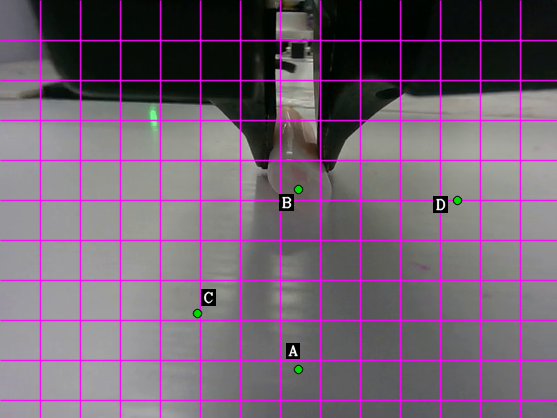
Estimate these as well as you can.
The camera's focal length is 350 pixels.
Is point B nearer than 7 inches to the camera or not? Yep
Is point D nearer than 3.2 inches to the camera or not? Nope
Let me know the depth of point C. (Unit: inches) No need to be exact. 3
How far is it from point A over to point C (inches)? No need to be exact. 1
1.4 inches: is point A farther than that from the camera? Yep
